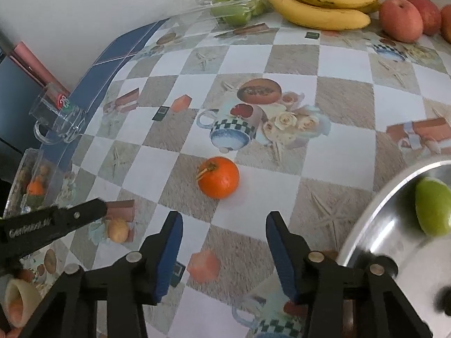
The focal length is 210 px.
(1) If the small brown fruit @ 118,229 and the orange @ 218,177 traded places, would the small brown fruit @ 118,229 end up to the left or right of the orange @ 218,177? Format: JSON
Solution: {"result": "right"}
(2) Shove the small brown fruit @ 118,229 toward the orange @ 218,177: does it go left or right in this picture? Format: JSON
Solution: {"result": "right"}
